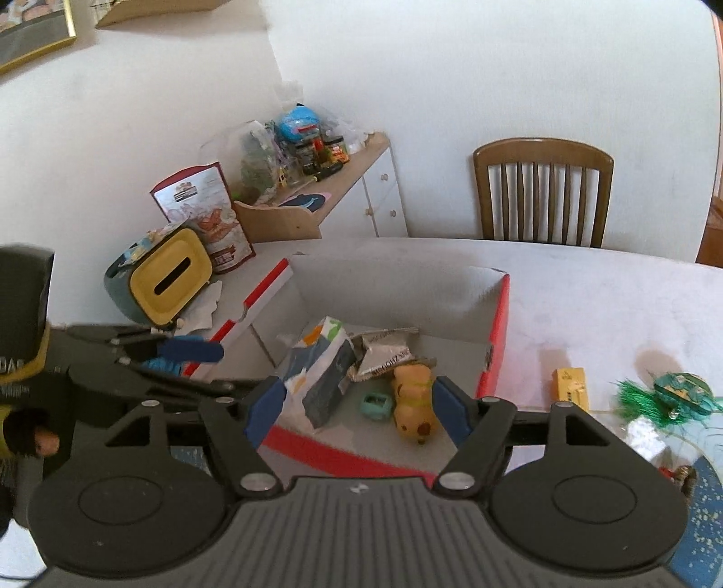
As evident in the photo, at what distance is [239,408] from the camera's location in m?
0.096

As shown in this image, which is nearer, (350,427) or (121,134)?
(350,427)

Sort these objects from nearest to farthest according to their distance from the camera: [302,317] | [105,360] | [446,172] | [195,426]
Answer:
[195,426]
[105,360]
[302,317]
[446,172]

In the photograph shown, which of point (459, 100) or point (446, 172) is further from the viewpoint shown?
point (446, 172)

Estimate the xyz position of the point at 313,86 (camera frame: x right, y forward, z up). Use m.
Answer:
(-0.161, 1.029, 0.773)

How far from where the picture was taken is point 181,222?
57.3cm

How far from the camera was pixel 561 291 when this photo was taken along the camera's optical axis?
16.04 inches

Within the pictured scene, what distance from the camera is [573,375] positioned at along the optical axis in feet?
0.920

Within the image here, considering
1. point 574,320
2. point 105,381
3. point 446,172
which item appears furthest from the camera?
point 446,172

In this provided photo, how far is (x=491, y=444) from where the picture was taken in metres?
0.068

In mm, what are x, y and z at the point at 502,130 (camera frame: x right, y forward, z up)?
(466, 924, 555)

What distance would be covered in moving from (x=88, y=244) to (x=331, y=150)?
716 mm

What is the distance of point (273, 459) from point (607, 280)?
50.1cm

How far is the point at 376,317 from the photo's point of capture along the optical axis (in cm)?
43.1

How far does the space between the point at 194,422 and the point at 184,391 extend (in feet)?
0.261

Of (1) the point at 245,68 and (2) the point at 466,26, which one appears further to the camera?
(1) the point at 245,68

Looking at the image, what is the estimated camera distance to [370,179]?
0.936 m

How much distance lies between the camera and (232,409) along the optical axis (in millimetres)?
91

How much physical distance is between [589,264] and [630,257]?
8.6cm

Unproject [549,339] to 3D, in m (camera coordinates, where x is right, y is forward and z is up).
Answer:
(0.229, 0.358, -0.045)

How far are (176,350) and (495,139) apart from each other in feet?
3.587

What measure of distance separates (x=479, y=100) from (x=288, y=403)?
1.040m

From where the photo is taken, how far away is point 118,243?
0.601m
